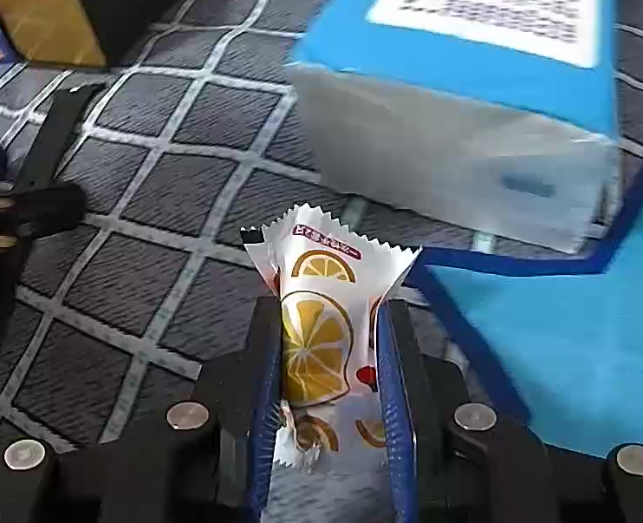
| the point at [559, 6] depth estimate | 13.0 cm. |
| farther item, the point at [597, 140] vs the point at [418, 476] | The point at [597, 140]. |
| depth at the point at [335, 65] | 13.0 cm. |
